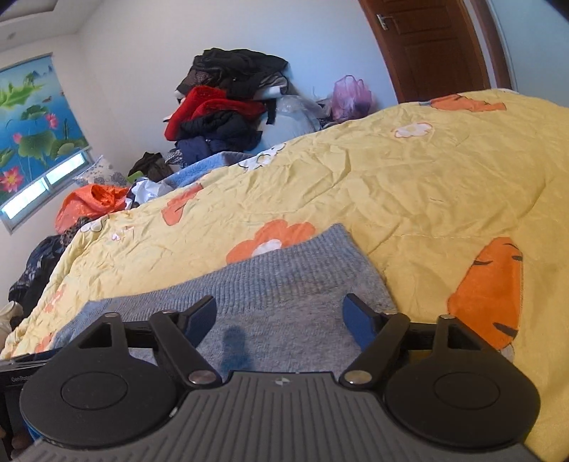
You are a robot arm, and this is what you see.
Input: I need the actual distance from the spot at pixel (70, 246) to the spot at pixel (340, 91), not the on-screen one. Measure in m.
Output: A string stretched from the spot at pixel (70, 246) to the spot at pixel (340, 91) would measure 1.76m.
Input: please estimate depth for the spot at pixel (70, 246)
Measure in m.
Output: The spot at pixel (70, 246) has a depth from the camera of 0.58m.
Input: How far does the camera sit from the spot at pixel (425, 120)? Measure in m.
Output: From where the picture was taken, the spot at pixel (425, 120) is about 0.35m away.
